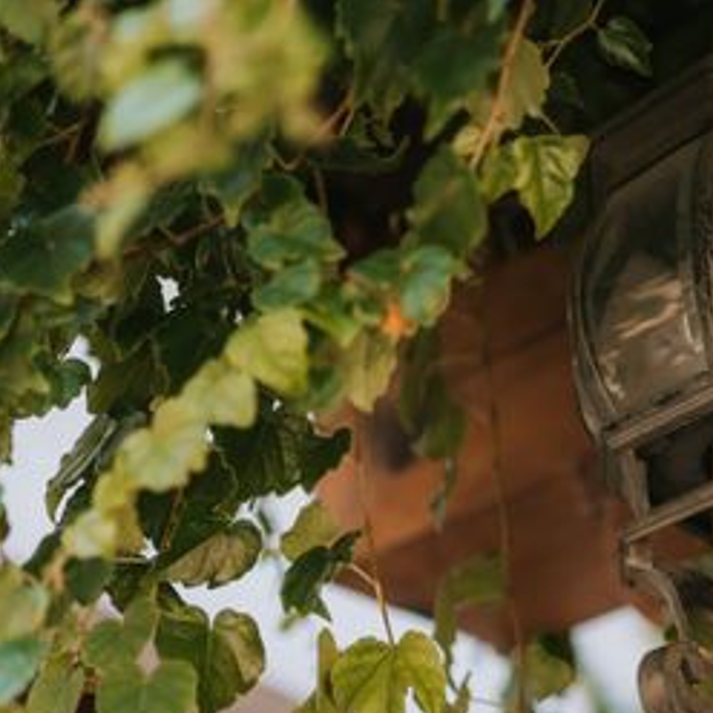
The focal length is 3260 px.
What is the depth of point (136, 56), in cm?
106.0
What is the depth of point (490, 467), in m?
1.766
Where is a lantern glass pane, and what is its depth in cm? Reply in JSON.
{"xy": [642, 291], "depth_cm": 137.4}
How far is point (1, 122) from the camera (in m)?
1.317
